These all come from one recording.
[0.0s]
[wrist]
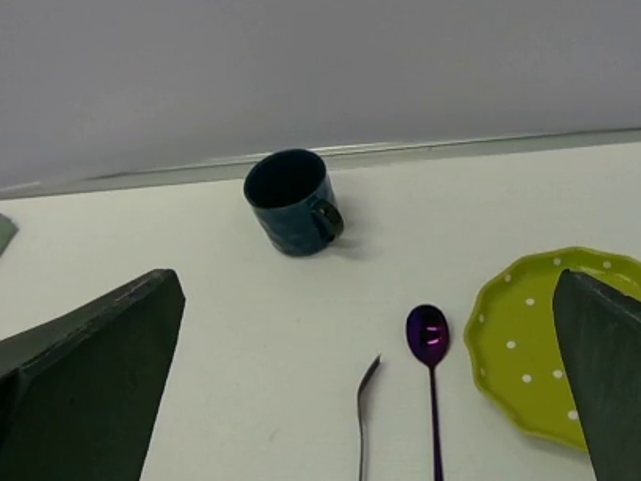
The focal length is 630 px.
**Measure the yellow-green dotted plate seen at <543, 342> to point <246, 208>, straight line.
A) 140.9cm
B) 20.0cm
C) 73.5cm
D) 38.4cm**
D)

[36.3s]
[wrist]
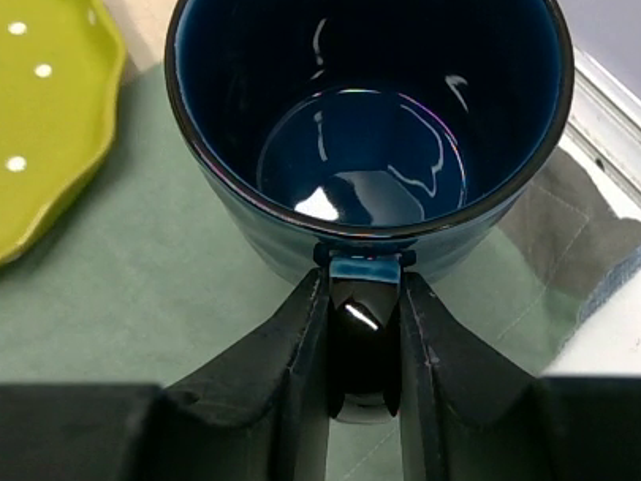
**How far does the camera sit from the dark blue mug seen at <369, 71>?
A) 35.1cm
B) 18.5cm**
B)

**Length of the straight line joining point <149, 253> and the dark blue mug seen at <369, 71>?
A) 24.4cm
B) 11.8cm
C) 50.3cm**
B)

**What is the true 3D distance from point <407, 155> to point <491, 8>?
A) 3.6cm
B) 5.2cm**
B)

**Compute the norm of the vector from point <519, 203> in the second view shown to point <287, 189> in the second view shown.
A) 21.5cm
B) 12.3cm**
B)

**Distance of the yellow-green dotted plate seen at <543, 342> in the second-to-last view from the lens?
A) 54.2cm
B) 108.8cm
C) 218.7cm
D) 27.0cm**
A)

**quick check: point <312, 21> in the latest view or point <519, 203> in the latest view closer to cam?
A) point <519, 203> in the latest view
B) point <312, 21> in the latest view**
B)

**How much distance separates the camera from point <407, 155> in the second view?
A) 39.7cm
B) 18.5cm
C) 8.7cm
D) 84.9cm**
B)

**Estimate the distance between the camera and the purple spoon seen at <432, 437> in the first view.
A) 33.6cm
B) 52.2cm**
B)

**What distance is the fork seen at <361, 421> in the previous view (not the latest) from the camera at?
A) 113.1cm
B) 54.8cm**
B)

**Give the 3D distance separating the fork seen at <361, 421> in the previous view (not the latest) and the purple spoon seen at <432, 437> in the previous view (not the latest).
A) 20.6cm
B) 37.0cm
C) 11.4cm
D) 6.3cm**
D)

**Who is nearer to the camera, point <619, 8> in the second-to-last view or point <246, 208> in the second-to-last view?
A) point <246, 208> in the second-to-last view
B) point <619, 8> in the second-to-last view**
B)

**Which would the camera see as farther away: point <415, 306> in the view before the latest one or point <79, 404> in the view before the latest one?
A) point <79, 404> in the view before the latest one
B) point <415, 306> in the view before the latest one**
B)

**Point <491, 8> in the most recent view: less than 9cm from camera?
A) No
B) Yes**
A)

